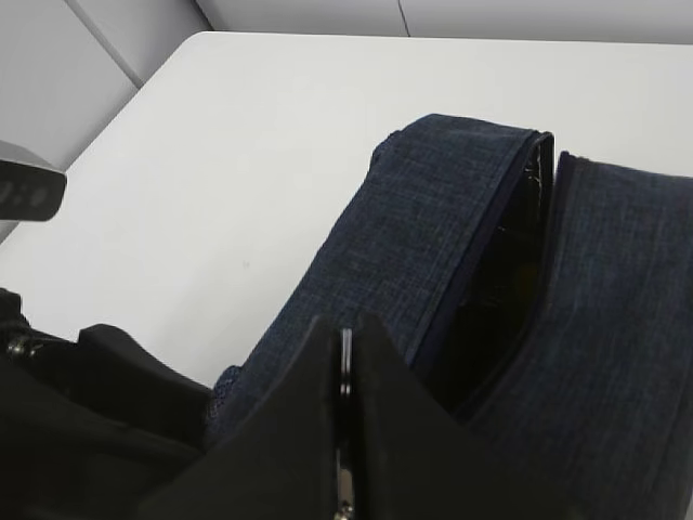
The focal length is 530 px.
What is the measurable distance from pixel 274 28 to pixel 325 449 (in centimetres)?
80.3

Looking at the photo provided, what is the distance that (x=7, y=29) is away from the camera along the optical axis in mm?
622

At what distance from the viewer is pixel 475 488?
0.198 ft

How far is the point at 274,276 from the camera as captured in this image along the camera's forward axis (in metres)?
0.47

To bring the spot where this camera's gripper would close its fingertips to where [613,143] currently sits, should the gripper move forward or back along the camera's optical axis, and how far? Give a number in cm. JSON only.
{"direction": "forward", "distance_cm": 29.9}

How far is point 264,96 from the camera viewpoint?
0.64 metres

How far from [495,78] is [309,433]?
495mm

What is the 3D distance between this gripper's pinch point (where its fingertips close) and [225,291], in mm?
377

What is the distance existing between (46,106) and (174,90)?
159 millimetres

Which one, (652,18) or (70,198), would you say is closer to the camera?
(652,18)

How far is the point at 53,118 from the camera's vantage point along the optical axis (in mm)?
691

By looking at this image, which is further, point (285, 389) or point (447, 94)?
point (447, 94)

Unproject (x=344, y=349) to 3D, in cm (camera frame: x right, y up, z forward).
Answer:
(-0.1, -2.1, 10.4)

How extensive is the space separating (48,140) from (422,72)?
48.7 centimetres

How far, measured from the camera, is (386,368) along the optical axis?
0.09 meters

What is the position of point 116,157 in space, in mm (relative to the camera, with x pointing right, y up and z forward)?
(-299, 107, 689)

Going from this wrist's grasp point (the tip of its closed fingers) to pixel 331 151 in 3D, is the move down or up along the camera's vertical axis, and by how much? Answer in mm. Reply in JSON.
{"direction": "up", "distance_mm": 116}

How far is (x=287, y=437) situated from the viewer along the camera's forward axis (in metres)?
0.07

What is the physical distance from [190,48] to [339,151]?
39.3cm

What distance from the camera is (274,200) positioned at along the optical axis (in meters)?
0.53

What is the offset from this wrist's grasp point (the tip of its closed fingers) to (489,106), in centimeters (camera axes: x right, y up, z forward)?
(13.2, 14.9, 37.1)

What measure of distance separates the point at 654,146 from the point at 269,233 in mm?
328

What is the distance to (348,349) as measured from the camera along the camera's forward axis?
0.10 metres

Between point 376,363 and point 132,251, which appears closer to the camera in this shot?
point 376,363

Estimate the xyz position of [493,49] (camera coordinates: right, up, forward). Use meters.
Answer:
(0.145, 0.192, 0.537)

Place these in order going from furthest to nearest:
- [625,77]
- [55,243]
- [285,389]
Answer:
[55,243], [625,77], [285,389]

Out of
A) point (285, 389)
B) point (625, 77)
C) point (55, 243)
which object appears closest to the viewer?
point (285, 389)
